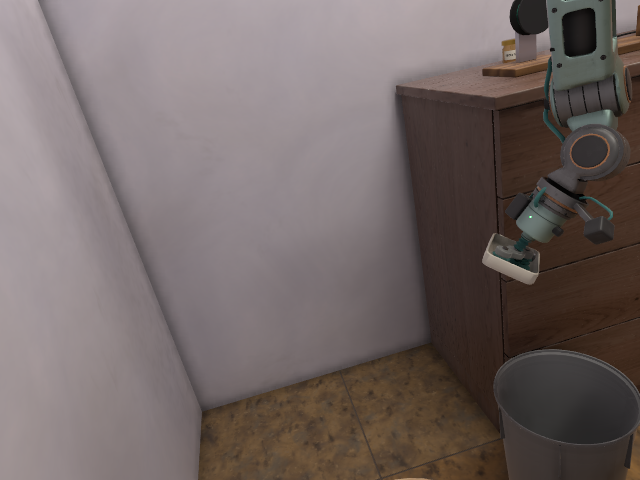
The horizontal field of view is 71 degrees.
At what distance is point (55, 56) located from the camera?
938mm

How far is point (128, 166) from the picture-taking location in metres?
1.073

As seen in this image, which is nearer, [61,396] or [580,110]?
[580,110]

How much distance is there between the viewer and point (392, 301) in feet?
4.461

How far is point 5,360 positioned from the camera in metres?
0.521

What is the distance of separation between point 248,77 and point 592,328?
0.941 meters

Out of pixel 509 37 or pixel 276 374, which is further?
pixel 276 374

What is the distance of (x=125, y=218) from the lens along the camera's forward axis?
1.115 meters

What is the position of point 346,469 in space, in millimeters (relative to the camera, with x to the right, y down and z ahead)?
(64, 550, 1082)

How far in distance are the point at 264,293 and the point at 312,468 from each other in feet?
1.510

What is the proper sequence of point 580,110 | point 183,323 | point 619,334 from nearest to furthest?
1. point 580,110
2. point 619,334
3. point 183,323

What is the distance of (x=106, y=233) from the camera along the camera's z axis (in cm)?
95.9

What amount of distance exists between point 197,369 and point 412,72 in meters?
1.004

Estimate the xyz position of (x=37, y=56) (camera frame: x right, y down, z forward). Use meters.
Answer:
(-0.529, -0.344, 0.845)

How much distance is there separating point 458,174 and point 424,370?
65.5cm

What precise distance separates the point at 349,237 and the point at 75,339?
74.0 centimetres

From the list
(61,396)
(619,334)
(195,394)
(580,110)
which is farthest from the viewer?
(195,394)

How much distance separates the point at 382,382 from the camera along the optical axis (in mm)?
1324

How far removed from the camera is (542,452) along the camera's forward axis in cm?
77.3

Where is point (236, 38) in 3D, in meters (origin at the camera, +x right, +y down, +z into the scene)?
(-0.189, -0.456, 1.022)

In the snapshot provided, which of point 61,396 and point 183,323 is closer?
point 61,396

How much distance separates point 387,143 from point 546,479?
0.809 metres

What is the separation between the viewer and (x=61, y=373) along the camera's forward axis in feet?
2.077
